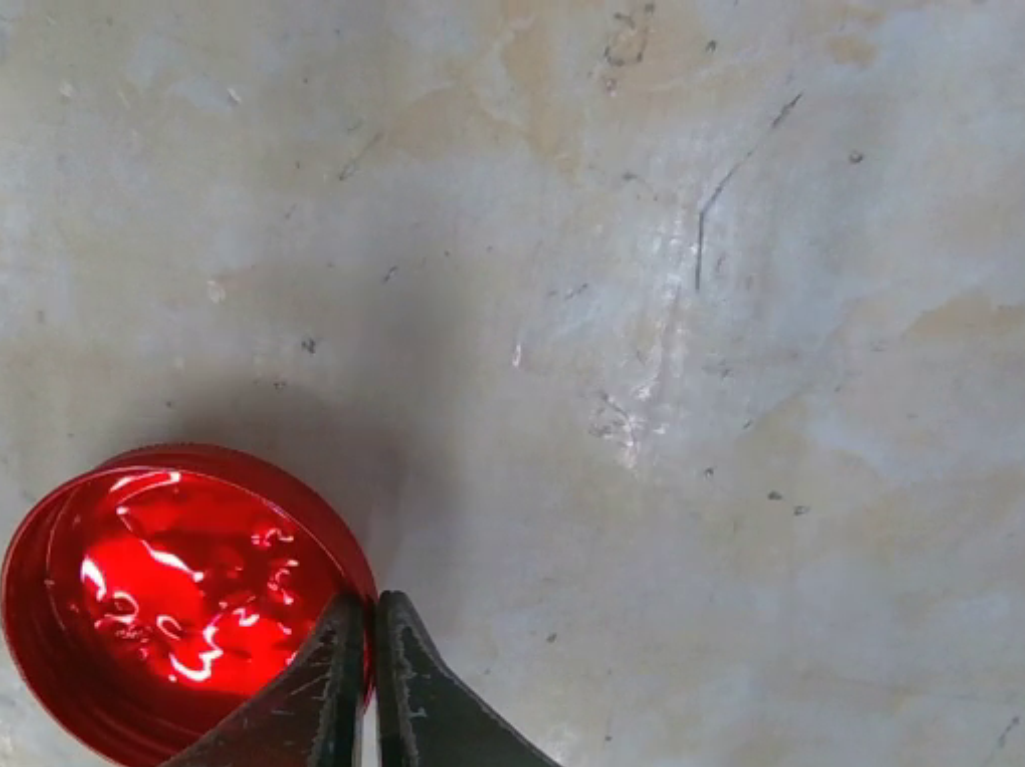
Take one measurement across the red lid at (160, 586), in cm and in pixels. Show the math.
Real size: about 6.1 cm
Endpoints: (33, 688), (296, 479)
Size in the image = sqrt((296 - 33)^2 + (688 - 479)^2) = 336 px
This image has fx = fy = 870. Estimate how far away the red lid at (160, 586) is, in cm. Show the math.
Distance from the camera = focal length * real size / size in the image = 870 * 6.1 / 336 = 15.8 cm
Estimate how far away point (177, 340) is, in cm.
15.1
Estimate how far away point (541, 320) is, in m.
0.145
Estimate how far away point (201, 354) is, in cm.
15.1
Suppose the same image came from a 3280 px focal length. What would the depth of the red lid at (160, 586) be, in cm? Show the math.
Distance from the camera = focal length * real size / size in the image = 3280 * 6.1 / 336 = 59.5 cm
